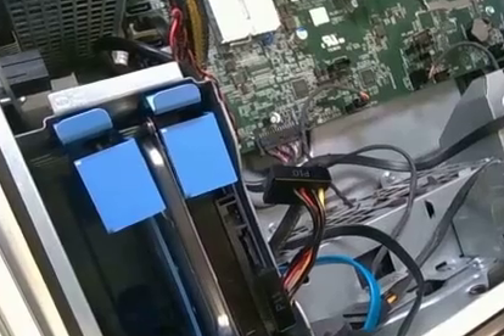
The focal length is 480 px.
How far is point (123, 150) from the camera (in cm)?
16.2
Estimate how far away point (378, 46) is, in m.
0.372
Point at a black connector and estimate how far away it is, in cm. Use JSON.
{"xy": [286, 178], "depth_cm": 17.9}
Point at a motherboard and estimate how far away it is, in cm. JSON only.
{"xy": [322, 42], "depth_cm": 35.2}
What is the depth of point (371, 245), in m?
0.268
